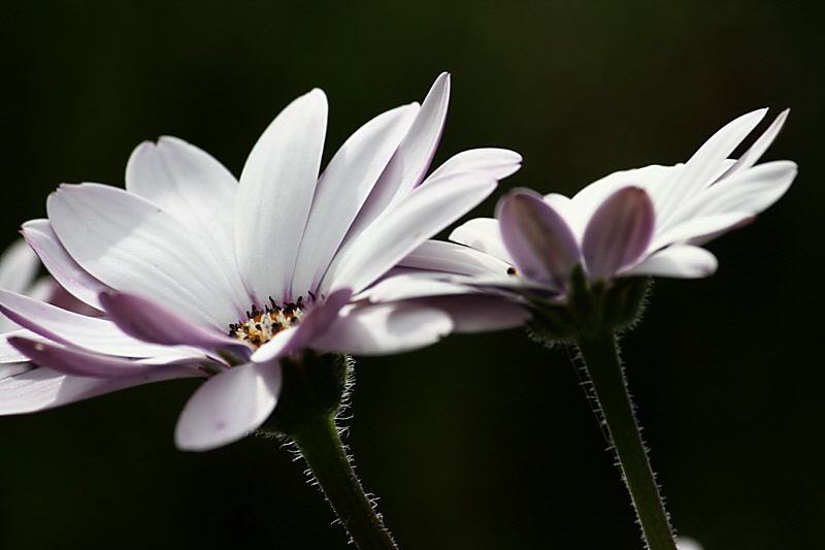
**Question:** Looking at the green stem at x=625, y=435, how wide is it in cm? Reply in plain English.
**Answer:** 0.3 cm or so.

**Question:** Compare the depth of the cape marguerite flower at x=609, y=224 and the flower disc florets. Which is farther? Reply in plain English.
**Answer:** That would be the flower disc florets.

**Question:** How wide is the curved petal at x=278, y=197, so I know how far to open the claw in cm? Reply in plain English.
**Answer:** 0.9 cm wide.

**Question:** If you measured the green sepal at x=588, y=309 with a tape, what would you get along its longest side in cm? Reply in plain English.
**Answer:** Around 1.4 cm long.

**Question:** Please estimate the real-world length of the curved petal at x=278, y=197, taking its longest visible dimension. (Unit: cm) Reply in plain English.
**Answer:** I'd put the curved petal at x=278, y=197 at 2.8 cm.

